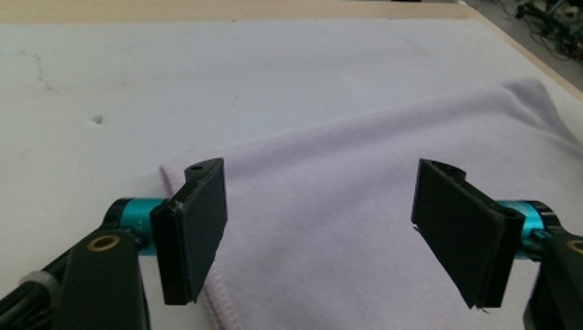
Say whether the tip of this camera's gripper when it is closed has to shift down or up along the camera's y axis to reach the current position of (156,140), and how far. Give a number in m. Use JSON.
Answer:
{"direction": "up", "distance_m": 0.021}

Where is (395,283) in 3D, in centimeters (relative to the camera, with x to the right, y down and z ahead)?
(5.6, 6.4, 16.0)

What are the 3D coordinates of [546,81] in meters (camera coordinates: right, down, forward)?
(0.333, -0.109, 0.387)

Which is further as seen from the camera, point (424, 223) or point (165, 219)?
point (424, 223)

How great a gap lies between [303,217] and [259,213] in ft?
0.082

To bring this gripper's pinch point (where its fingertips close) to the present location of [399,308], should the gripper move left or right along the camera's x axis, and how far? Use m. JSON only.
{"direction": "right", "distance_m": 0.046}

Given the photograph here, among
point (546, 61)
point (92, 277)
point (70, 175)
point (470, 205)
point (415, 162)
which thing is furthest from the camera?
point (546, 61)

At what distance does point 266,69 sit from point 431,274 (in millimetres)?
182

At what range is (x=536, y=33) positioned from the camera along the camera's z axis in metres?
2.624

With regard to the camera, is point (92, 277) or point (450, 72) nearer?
point (92, 277)

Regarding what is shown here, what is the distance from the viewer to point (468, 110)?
0.287m

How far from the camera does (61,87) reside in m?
0.173

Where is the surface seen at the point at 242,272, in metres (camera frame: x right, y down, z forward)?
(-0.023, 0.051, 0.142)

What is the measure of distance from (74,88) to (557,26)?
376.8 centimetres

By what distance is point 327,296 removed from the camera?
0.482 feet

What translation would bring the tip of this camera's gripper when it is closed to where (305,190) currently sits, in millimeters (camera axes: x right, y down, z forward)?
(-1, 8, 66)

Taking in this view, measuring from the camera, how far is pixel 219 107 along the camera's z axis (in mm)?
198

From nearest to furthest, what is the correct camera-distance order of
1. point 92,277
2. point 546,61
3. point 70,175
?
point 92,277, point 70,175, point 546,61

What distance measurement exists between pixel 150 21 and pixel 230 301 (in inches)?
8.63

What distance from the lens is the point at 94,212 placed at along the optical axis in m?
0.139

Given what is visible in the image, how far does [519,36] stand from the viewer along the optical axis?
8.016 ft

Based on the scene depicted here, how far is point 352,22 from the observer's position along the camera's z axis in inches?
12.73

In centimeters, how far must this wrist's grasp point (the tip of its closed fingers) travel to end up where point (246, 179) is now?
6.9

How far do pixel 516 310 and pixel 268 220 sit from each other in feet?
0.504

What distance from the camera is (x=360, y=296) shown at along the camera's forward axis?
0.151 metres

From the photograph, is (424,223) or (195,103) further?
(195,103)

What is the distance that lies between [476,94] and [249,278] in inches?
11.73
